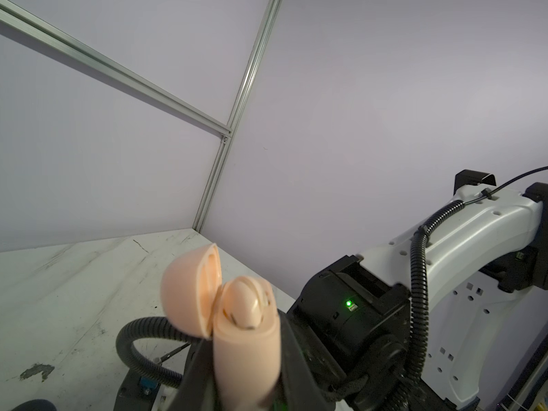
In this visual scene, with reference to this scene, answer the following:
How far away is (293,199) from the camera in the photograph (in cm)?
82.9

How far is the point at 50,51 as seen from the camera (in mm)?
360

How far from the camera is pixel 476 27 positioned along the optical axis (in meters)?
0.646

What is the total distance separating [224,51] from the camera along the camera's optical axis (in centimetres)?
71.1

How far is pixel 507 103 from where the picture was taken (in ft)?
2.075

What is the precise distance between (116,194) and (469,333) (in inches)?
29.61

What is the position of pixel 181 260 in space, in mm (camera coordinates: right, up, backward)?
(-34, -19, -81)

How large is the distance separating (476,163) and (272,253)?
630mm

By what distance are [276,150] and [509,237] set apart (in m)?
0.672

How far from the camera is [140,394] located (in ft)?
0.628

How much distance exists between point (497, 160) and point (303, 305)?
70.1cm

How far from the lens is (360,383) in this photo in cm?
17.5

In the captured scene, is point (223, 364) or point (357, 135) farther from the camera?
point (357, 135)

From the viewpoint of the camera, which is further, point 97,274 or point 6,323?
point 97,274

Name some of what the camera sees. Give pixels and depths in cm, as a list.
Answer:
- lid (191, 288): 7.2 cm
- peach charging case (247, 348): 6.6 cm

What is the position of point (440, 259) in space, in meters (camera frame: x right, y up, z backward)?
(0.145, -0.044, -0.222)

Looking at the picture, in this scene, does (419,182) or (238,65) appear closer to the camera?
(419,182)

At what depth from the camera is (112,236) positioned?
0.627 meters
